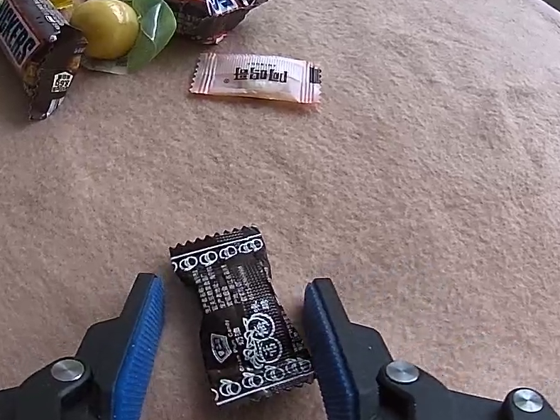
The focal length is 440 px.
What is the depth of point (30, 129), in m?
0.156
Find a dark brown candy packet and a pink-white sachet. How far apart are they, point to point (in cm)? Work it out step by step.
Dark brown candy packet: pixel (245, 318), depth ≈ 11.2 cm
Pink-white sachet: pixel (255, 77), depth ≈ 16.3 cm
Offset in the image plane ≈ 7.6 cm
Depth offset = 16.3 − 11.2 = 5.1 cm
Straight-line distance = √(offset in the image plane² + depth offset²) = √(7.6² + 5.1²) = 9.2 cm
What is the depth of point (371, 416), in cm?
6.8
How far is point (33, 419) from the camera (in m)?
0.061
